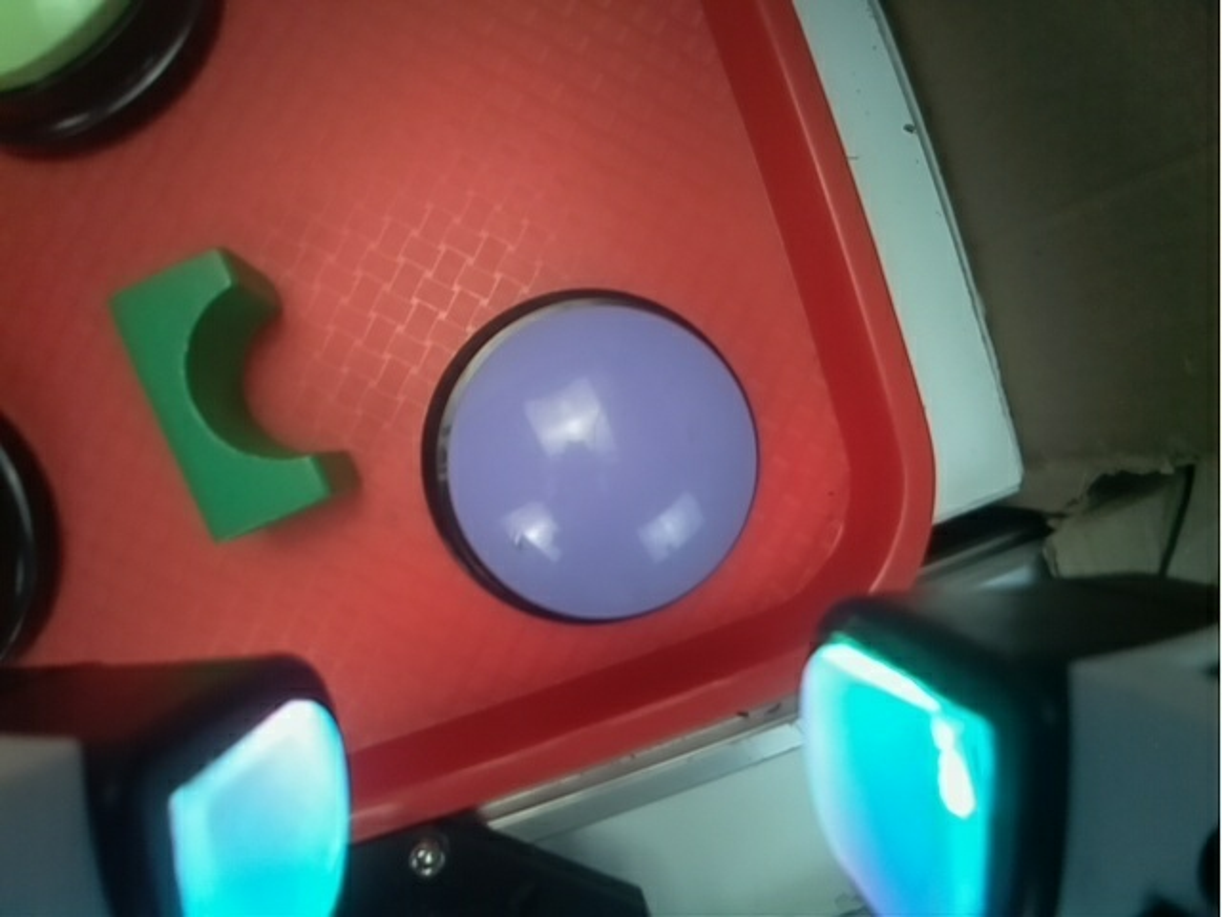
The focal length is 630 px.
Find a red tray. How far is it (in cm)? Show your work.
Location: (426, 163)
Edges: (36, 448), (901, 350)
Size in pixels = sqrt((901 - 36)^2 + (448 - 350)^2) = 871 px
Physical size: about 23.2 cm
Distance from the camera = focal length * physical size / size in pixels = 630 * 23.2 / 871 = 16.8 cm
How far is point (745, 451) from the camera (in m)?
0.143
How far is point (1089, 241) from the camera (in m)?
0.146
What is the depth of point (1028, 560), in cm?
18.4
